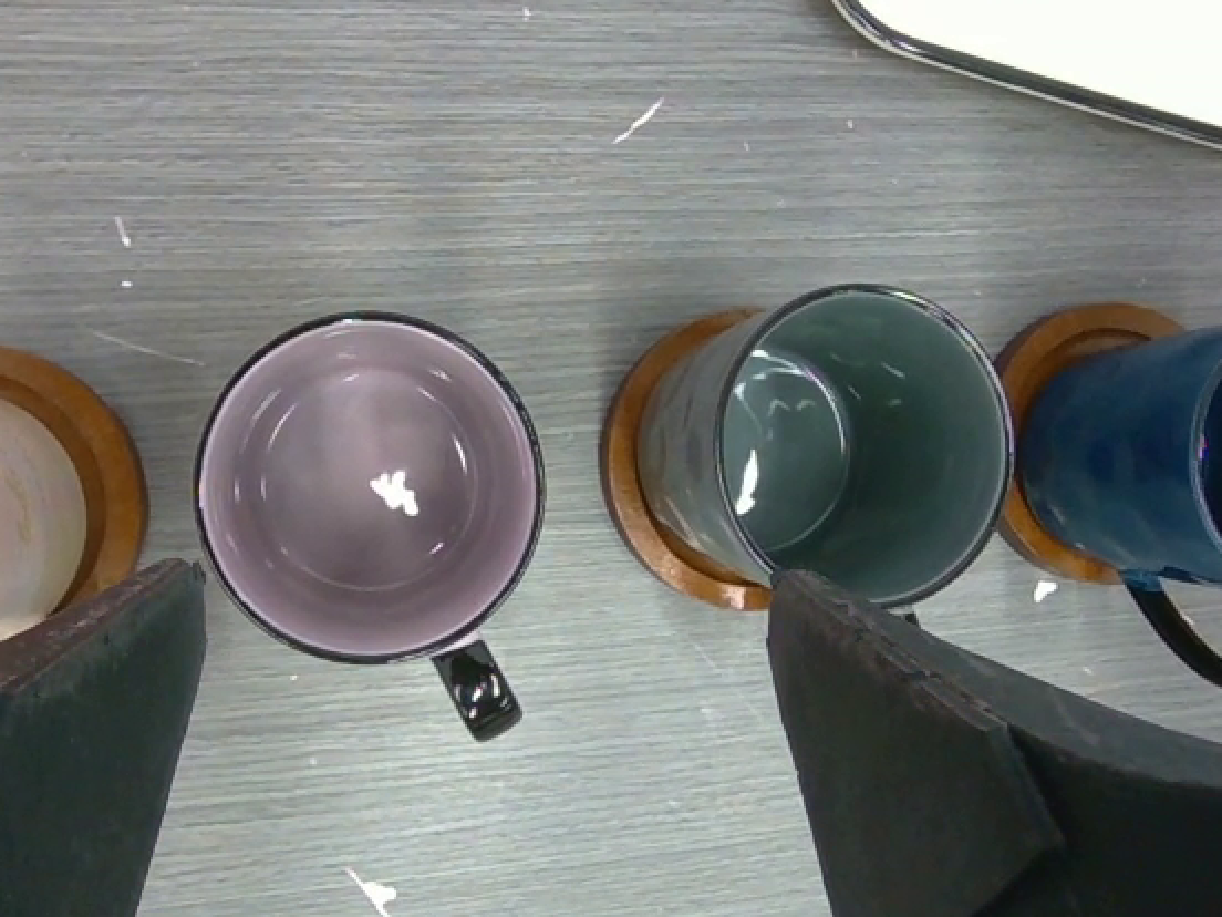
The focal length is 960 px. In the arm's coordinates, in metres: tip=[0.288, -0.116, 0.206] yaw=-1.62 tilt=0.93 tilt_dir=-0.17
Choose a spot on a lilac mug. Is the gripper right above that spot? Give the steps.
Lilac mug: at (366, 470)
Going straight down, the gripper lands at: (404, 544)
Gap right in the image: about -0.013 m
Gap up in the image: about 0.025 m
Image right, in the arm's axes = (cos(yaw), sin(yaw)) = (cos(-1.62), sin(-1.62)) = (-0.049, -0.999)
Image up, in the arm's axes = (-sin(yaw), cos(yaw)) = (0.999, -0.049)
Move = gap right * image right + gap up * image up = -0.013 * (-0.049, -0.999) + 0.025 * (0.999, -0.049) = (0.026, 0.012) m
New position = tip + move = (0.288, -0.116) + (0.026, 0.012) = (0.314, -0.104) m
Length of the move = sqrt(0.026^2 + 0.012^2) = 0.029 m
Lined up (within 0.02 m)? 0.029 >= 0.02, so no
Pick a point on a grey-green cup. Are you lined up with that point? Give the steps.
Grey-green cup: at (822, 433)
Going straight down, the gripper lands at: (404, 544)
Gap right in the image: about 0.150 m
Gap up in the image: about 0.040 m
Image right, in the arm's axes = (cos(yaw), sin(yaw)) = (cos(-1.62), sin(-1.62)) = (-0.049, -0.999)
Image up, in the arm's axes = (-sin(yaw), cos(yaw)) = (0.999, -0.049)
Move = gap right * image right + gap up * image up = 0.150 * (-0.049, -0.999) + 0.040 * (0.999, -0.049) = (0.033, -0.152) m
New position = tip + move = (0.288, -0.116) + (0.033, -0.152) = (0.321, -0.268) m
Length of the move = sqrt(0.033^2 + (-0.152)^2) = 0.156 m
Lined up (within 0.02 m)? 0.156 >= 0.02, so no
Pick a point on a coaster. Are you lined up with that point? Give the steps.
Coaster: at (1076, 333)
Going straight down, the gripper lands at: (404, 544)
Gap right in the image: about 0.257 m
Gap up in the image: about 0.082 m
Image right, in the arm's axes = (cos(yaw), sin(yaw)) = (cos(-1.62), sin(-1.62)) = (-0.049, -0.999)
Image up, in the arm's axes = (-sin(yaw), cos(yaw)) = (0.999, -0.049)
Move = gap right * image right + gap up * image up = 0.257 * (-0.049, -0.999) + 0.082 * (0.999, -0.049) = (0.069, -0.261) m
New position = tip + move = (0.288, -0.116) + (0.069, -0.261) = (0.357, -0.377) m
Length of the move = sqrt(0.069^2 + (-0.261)^2) = 0.270 m
Lined up (within 0.02 m)? 0.270 >= 0.02, so no
